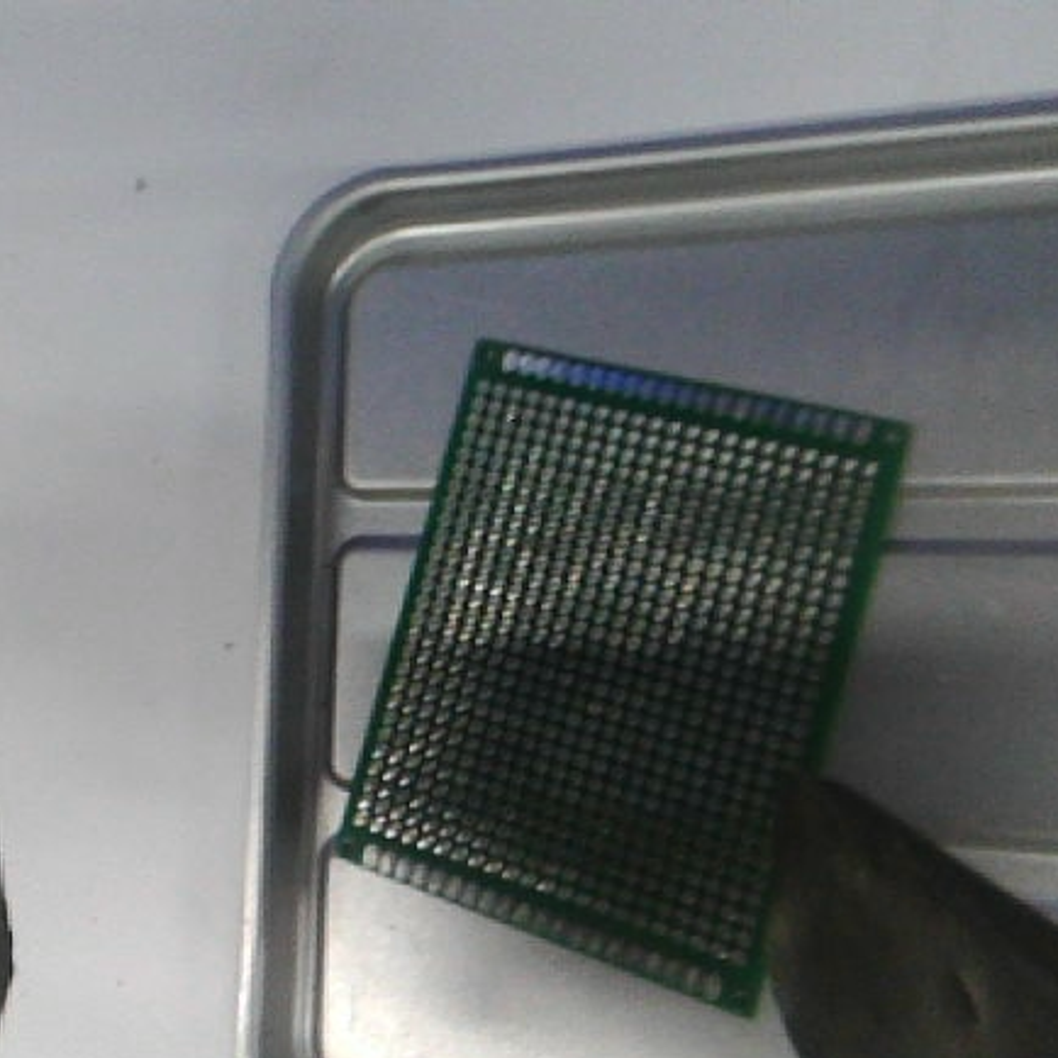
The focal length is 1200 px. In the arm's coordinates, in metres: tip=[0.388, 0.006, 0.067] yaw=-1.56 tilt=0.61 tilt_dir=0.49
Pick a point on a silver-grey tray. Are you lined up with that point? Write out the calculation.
Silver-grey tray: pixel (942, 274)
Spot straight below the gripper: (512, 851)
Error right in the picture: about 0.061 m
Error up in the picture: about 0.075 m
Picture right, in the arm's axes = (cos(yaw), sin(yaw)) = (cos(-1.56), sin(-1.56)) = (0.011, -1.000)
Picture up, in the arm's axes = (-sin(yaw), cos(yaw)) = (1.000, 0.011)
Move = error right * picture right + error up * picture up = 0.061 * (0.011, -1.000) + 0.075 * (1.000, 0.011) = (0.076, -0.060) m
Target = tip + move = (0.388, 0.006) + (0.076, -0.060) = (0.464, -0.054) m
Length of the move = sqrt(0.076^2 + (-0.060)^2) = 0.097 m
Lined up (within 0.02 m)? 0.097 >= 0.02, so no
